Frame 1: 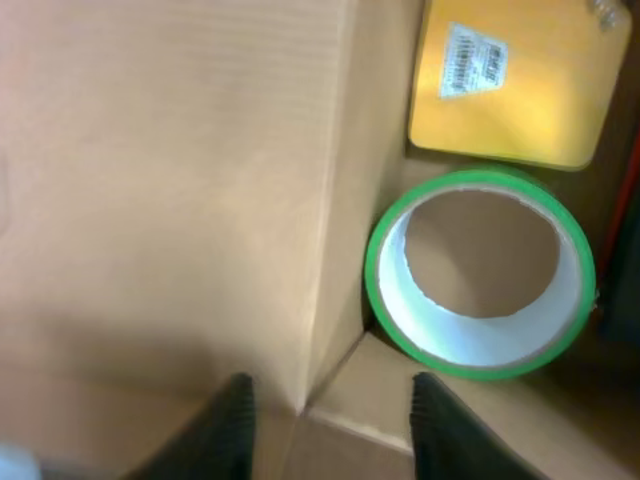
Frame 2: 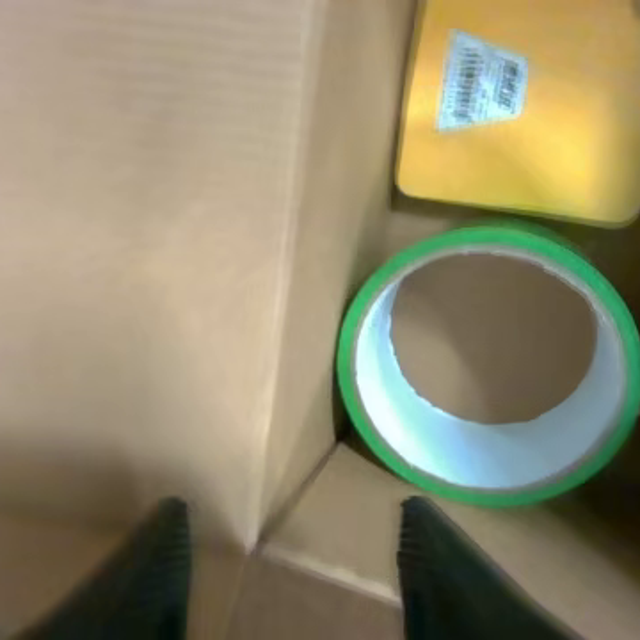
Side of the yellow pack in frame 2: right.
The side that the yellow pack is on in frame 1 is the right.
